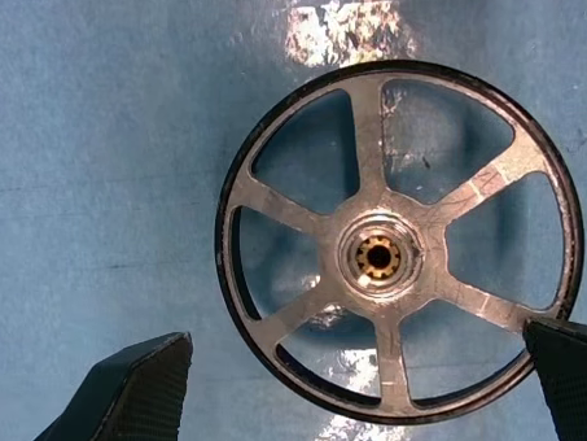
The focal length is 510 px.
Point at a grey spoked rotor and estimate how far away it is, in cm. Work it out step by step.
Pixel: (382, 244)
Opposite edges: (295, 389), (500, 93)
Size in the image = √((500 - 295)² + (389 - 93)²) = 360 px
Physical size ≈ 8.3 cm
Distance = focal length × physical size / size in the image = 510 × 8.3 / 360 = 11.8 cm
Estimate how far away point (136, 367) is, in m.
0.081
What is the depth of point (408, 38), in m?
0.127
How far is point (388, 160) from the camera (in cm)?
13.8
